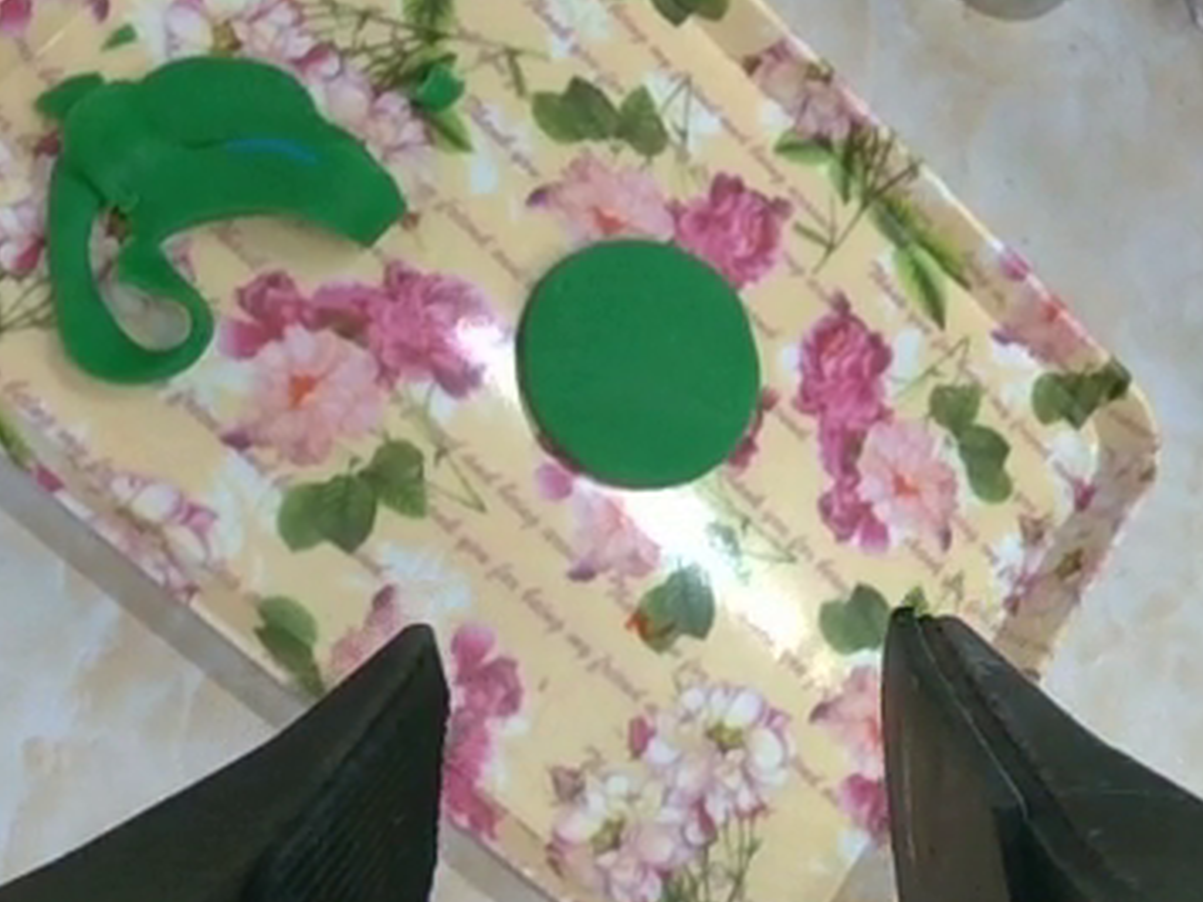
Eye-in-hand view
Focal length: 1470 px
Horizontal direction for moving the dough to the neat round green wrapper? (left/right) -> Right.
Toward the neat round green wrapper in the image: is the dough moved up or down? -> Down.
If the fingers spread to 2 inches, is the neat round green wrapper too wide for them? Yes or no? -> Yes.
